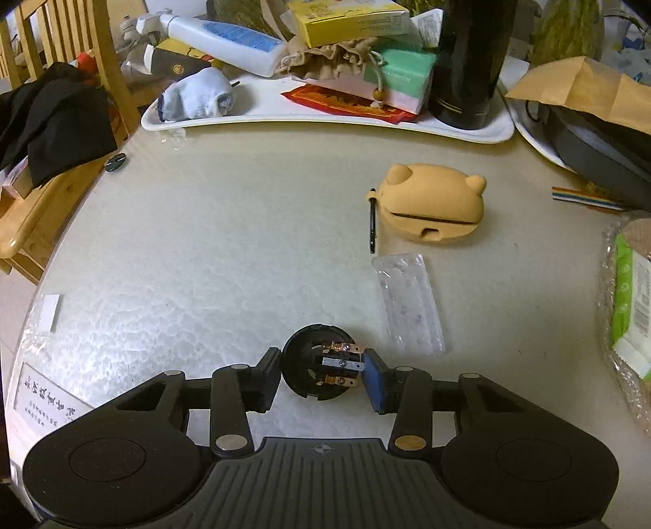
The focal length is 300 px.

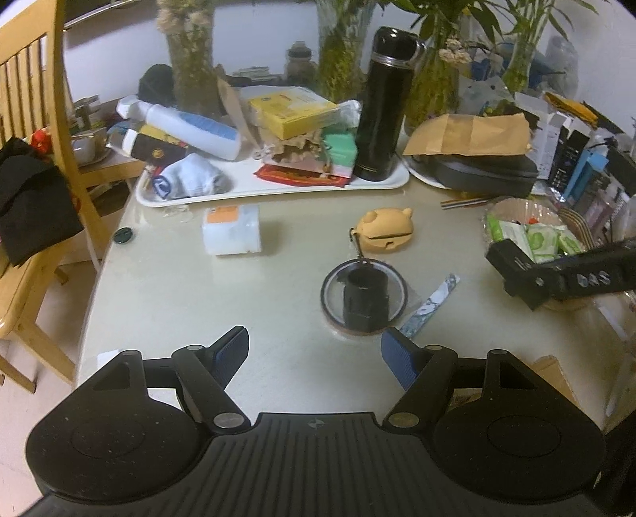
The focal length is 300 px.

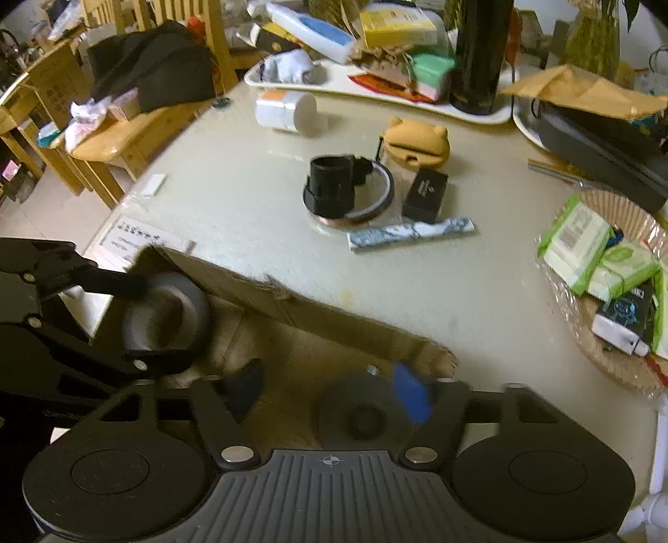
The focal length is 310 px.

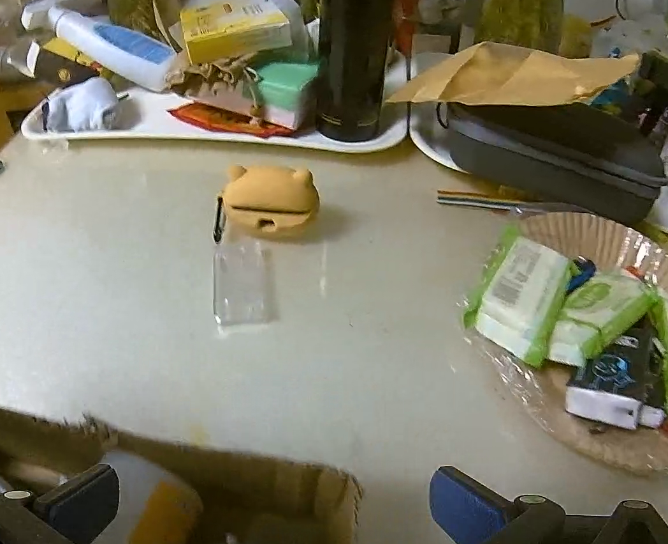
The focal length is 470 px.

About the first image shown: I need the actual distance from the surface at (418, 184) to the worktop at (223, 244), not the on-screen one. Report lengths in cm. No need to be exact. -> 14
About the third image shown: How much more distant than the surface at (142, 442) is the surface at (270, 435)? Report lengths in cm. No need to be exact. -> 16
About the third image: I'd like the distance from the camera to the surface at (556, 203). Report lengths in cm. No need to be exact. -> 28
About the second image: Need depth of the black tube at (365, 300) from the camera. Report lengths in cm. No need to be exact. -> 25
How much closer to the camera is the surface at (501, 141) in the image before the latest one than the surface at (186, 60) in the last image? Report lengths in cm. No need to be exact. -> 9
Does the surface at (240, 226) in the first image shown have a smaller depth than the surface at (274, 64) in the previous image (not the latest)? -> yes
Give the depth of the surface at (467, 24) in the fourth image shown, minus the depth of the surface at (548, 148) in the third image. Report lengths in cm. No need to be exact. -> 46
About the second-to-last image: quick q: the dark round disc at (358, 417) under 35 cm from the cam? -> yes
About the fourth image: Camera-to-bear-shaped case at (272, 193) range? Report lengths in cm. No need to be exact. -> 33
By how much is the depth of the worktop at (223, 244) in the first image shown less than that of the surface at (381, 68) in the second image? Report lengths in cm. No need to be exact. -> 10
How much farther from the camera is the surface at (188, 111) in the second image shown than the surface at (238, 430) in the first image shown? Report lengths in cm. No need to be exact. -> 37
